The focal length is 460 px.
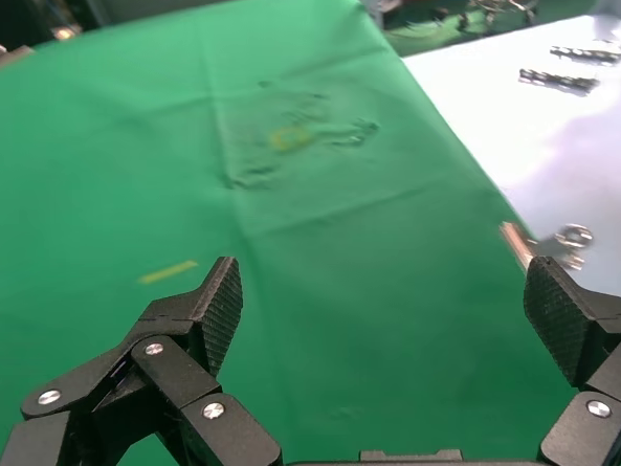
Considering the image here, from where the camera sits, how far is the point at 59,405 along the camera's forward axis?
0.090 m

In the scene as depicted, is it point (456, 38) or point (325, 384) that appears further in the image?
point (456, 38)

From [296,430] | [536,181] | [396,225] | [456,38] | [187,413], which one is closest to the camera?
[187,413]

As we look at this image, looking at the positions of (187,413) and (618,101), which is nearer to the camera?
(187,413)

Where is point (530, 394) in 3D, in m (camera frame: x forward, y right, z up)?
(0.310, 0.158, -0.116)

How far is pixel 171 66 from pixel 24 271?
0.373 meters

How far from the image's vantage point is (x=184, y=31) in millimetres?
777

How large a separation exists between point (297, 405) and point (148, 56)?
617mm

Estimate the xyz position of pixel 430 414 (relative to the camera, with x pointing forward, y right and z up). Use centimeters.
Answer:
(31.5, 8.6, -12.9)

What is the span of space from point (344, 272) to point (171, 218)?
0.200 meters

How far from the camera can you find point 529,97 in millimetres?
669

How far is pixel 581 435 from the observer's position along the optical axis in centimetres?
7.0

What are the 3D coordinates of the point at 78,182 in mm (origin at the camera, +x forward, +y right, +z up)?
(558, -266, 58)

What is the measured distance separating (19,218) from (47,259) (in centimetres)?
8.5

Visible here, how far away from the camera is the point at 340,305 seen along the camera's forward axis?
1.274 ft

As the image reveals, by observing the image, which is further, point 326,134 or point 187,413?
point 326,134

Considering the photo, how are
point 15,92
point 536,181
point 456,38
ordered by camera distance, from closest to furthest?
point 536,181
point 15,92
point 456,38

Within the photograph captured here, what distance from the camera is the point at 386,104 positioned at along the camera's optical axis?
56.2cm

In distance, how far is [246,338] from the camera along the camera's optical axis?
1.259 feet

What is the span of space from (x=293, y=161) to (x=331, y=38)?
27.3 cm

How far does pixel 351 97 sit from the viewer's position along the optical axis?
58.2cm

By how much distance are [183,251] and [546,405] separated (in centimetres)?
34.4

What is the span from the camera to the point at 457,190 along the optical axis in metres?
0.450
